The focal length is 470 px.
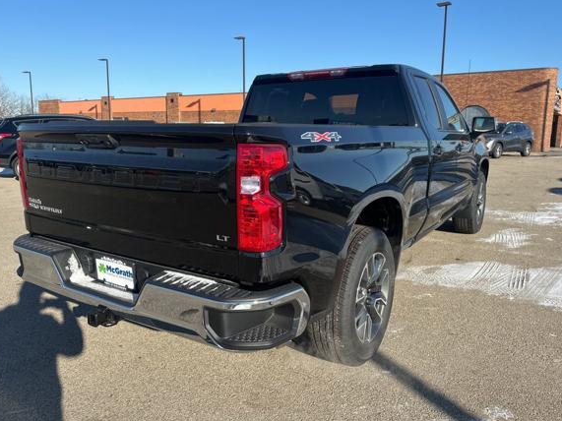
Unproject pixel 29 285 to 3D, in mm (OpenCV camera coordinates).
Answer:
(-2449, 731, 4507)

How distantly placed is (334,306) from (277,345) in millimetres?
527

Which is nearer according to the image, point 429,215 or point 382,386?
point 382,386

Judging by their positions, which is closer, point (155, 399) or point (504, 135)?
point (155, 399)

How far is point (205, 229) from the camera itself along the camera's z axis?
7.73 feet

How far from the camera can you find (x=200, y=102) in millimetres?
40450

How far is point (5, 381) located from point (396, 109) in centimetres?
355

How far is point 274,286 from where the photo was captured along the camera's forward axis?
233cm

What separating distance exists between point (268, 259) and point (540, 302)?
3.11 meters

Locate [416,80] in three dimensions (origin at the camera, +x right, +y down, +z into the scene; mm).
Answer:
(1257, -1208, 4341)

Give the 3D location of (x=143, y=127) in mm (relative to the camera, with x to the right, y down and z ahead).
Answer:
(-728, -439, 2448)

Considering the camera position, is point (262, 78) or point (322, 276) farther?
point (262, 78)

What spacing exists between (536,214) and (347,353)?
6907mm

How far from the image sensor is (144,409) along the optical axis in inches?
104

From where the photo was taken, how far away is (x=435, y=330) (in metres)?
3.64

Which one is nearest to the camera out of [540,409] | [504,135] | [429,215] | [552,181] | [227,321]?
[227,321]

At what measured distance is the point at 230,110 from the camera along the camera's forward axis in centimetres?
3822

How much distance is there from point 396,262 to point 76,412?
240cm

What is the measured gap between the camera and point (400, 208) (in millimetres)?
3462

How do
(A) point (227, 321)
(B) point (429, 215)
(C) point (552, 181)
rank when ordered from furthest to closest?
(C) point (552, 181)
(B) point (429, 215)
(A) point (227, 321)

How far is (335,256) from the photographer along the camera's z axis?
8.44ft

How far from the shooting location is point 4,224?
729cm

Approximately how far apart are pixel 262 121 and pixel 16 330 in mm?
2782
